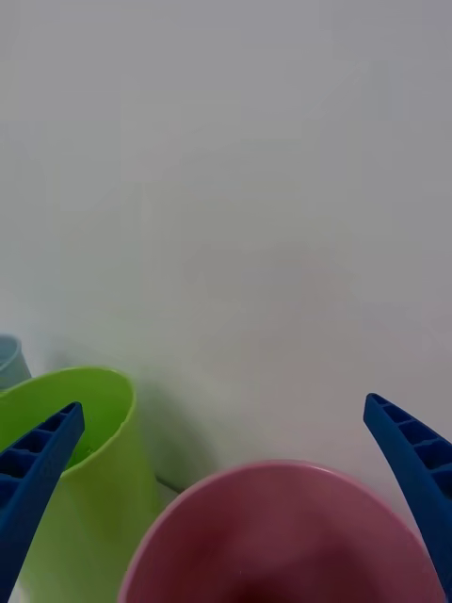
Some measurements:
Prompt: Which sits in front relative to the camera, the spot at 225,429 or the spot at 298,215? Tell me briefly.
Response: Going with the spot at 298,215.

Prompt: what depth is the spot at 433,575 at
Answer in a sentence.
Response: That's 180 millimetres.

Prompt: Ranking the spot at 77,584 and the spot at 428,568 by distance from the camera, which comes out farther? Answer in a sentence.
Response: The spot at 77,584 is the farther one.

Prompt: What's the depth to the spot at 354,432? Tell me briefly.
Response: Estimated at 295 millimetres.

Prompt: How far does the camera sit from the spot at 25,459? Tell me briefly.
Response: Looks like 106 millimetres.

Prompt: How far off is the spot at 354,432 from the spot at 77,584? Tell me briefly.
Response: Estimated: 269 millimetres.

Prompt: How far apart are the spot at 428,568 and the spot at 25,459 in real space, point to point? Tell me briefly.
Response: Best guess: 198 millimetres.

